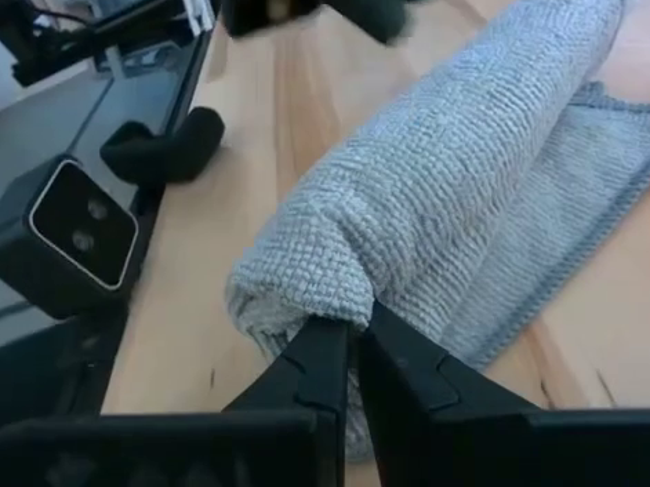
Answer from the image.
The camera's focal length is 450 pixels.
[INFO] the grey towel at 458,200 distance from viewpoint: 11.7 centimetres.
[INFO] the spot at pixel 331,358 z distance from camera: 7.5 centimetres.
[INFO] nearer of the spot at pixel 108,209 and the spot at pixel 264,312: The spot at pixel 264,312.
[INFO] shallower of the spot at pixel 24,236 and the spot at pixel 434,246: The spot at pixel 434,246.
[INFO] which farther the spot at pixel 425,93 vs the spot at pixel 111,210: The spot at pixel 111,210.
[INFO] the grey towel at 458,200–the spot at pixel 425,93 distance: 3.9 centimetres.
